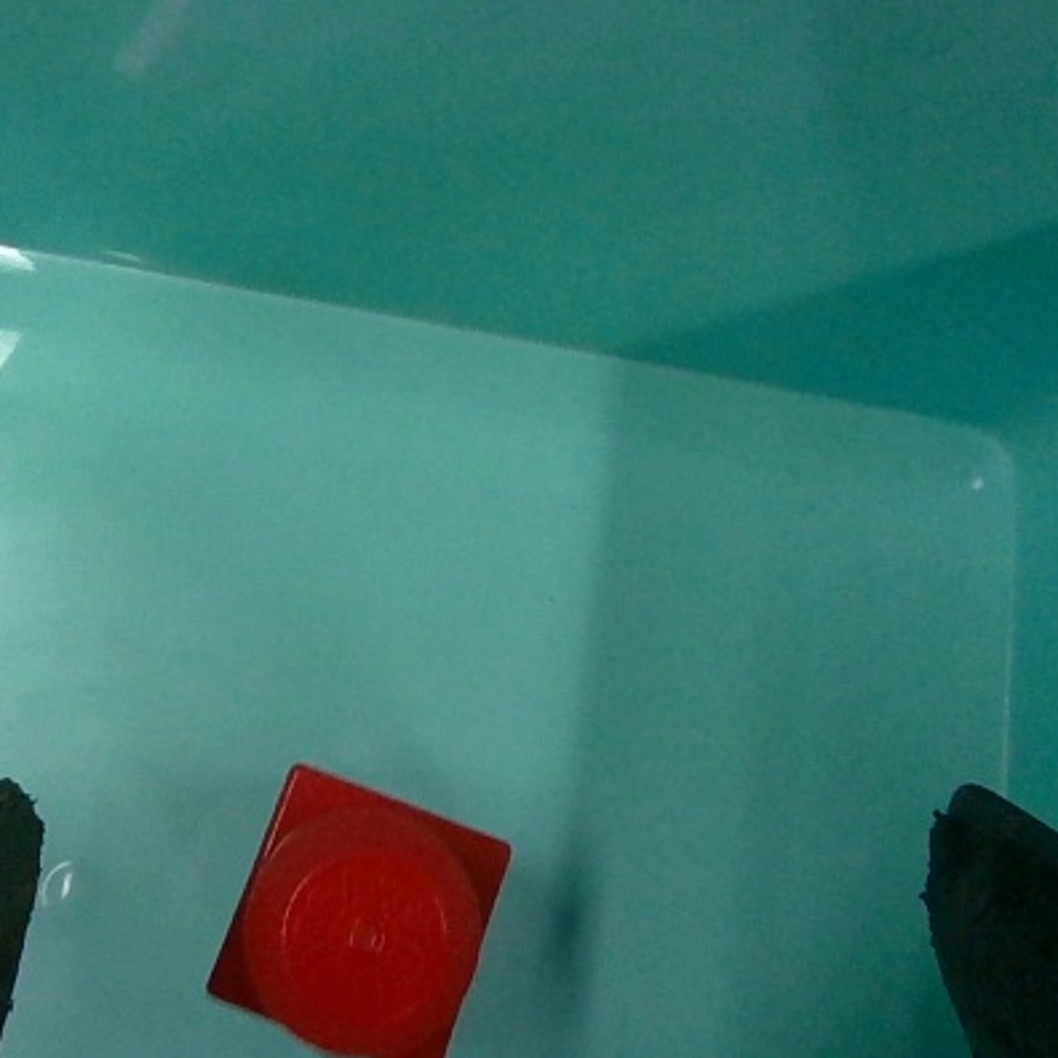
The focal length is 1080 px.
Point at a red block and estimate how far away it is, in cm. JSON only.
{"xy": [362, 917], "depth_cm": 11.9}
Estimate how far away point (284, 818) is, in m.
0.14
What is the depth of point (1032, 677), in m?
0.17
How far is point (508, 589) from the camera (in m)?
0.18
